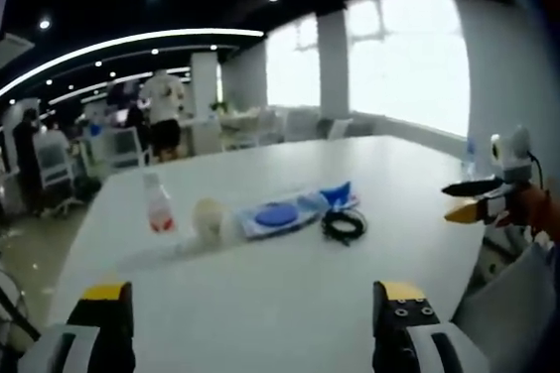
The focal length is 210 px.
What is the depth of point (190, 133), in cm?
303.3
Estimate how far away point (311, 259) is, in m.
0.378
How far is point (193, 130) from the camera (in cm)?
296.6
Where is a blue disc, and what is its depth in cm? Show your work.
Position in the image: (273, 214)
Opposite edges: (256, 215), (297, 215)
Span in the image = 297 - 256 = 41 px
Actual span ≈ 9.9 cm
Distance from the camera = focal length * actual span / span in the image = 210 * 9.9 / 41 = 50.7 cm
